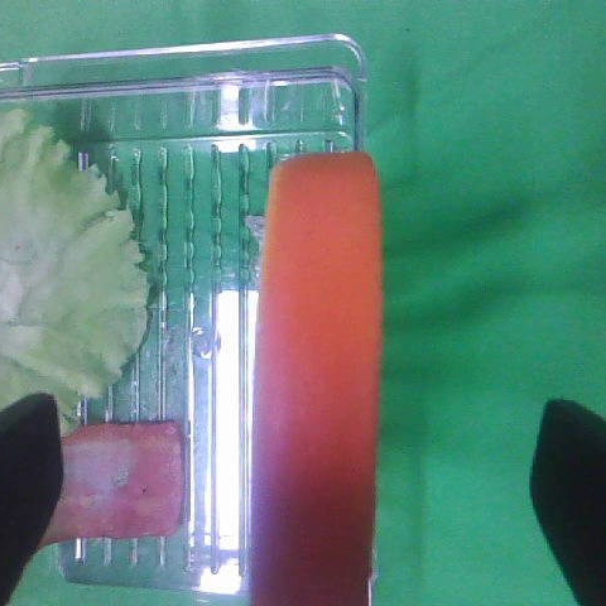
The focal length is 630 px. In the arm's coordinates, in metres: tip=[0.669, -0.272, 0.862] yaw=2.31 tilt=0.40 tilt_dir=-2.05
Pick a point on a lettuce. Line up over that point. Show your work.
Lettuce: pixel (20, 278)
Where the gripper would land: (301, 444)
Gap right in the image ~ -0.106 m
Gap up in the image ~ 0.032 m
Image right, in the arm's axes = (cos(yaw), sin(yaw)) = (cos(2.31), sin(2.31)) = (-0.674, 0.739)
Image up, in the arm's axes = (-sin(yaw), cos(yaw)) = (-0.739, -0.674)
Move = gap right * image right + gap up * image up = -0.106 * (-0.674, 0.739) + 0.032 * (-0.739, -0.674) = (0.048, -0.100) m
New position = tip + move = (0.669, -0.272) + (0.048, -0.100) = (0.717, -0.372) m
Distance to move = sqrt(0.048**2 + (-0.100)**2) = 0.111 m
Already lined up (within 0.02 m)? 0.111 >= 0.02, so no
